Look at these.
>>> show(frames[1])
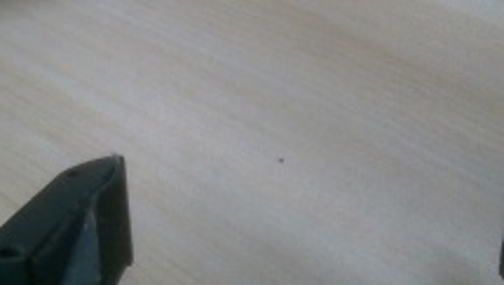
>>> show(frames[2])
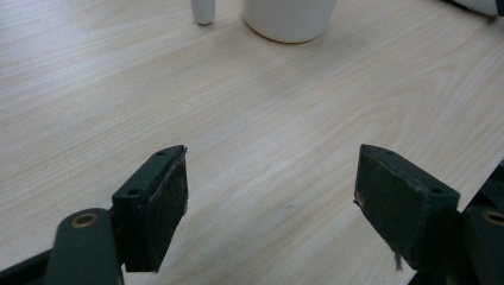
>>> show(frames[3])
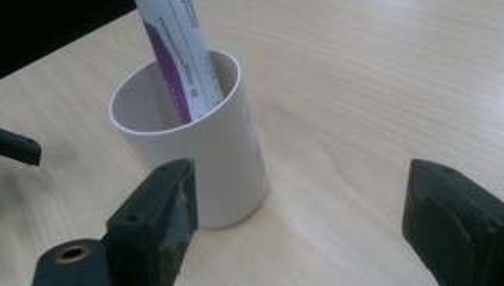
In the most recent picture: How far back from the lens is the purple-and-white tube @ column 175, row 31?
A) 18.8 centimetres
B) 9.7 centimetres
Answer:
A
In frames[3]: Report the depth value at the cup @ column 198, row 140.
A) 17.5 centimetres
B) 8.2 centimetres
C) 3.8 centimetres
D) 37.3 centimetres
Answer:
A
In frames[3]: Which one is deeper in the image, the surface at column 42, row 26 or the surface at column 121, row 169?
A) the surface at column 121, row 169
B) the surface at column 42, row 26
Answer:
B
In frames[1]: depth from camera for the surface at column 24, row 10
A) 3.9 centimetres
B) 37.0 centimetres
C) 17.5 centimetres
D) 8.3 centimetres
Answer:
C
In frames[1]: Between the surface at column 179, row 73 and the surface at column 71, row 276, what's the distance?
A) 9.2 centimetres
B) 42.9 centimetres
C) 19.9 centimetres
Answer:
A
